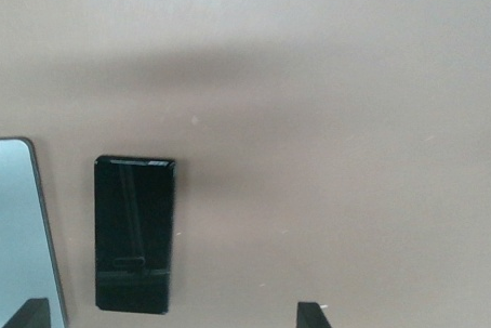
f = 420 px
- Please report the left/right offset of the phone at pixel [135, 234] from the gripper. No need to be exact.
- The arm's lateral step to align the jaws with the phone at pixel [135, 234] is 2 in left.
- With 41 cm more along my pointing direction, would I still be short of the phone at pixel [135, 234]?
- No
